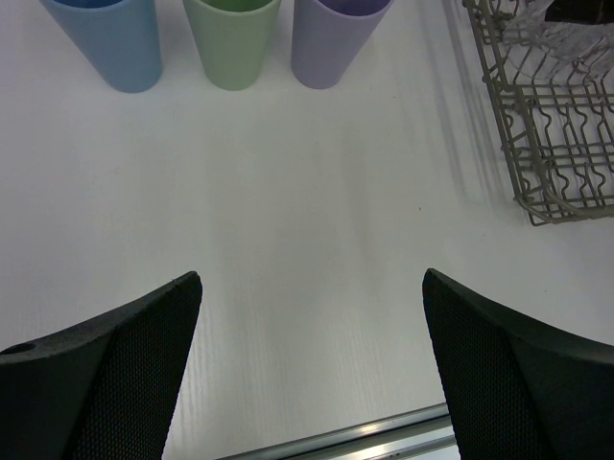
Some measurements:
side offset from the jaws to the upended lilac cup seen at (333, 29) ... Right 2.0 cm.
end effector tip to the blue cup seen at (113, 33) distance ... 26.5 cm.
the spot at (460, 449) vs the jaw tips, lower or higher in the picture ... Lower.
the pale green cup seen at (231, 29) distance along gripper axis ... 23.2 cm.
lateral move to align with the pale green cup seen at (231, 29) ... Left 6.2 cm.
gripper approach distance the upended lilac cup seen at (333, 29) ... 25.4 cm.
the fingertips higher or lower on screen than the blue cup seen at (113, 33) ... Lower.
